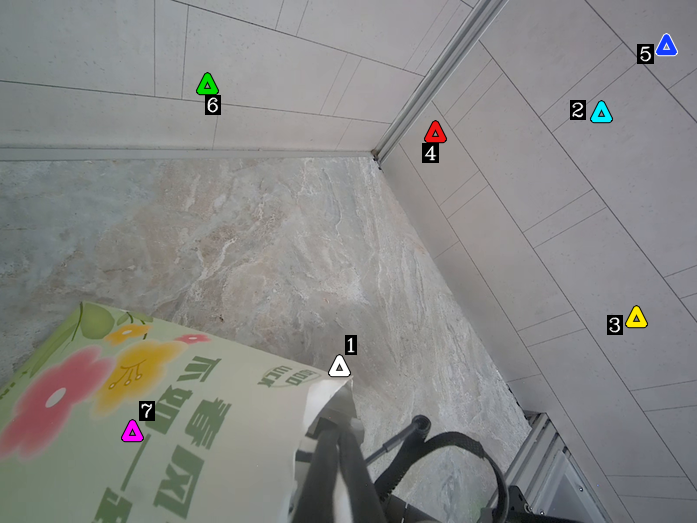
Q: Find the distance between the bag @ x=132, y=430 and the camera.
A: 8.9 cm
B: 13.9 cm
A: B
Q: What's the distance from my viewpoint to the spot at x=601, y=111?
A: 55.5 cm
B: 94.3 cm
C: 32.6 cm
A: A
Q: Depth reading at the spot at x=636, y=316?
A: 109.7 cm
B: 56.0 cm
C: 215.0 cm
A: B
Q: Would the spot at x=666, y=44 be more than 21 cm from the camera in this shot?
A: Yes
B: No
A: A
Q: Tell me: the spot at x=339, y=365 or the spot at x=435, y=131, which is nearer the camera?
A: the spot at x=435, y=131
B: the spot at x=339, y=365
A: B
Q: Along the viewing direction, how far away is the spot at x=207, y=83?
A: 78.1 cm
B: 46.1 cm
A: B
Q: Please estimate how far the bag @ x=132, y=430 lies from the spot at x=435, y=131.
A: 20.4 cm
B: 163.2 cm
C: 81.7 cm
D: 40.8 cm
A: C
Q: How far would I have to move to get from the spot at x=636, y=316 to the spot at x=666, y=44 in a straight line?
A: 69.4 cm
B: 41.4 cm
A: B
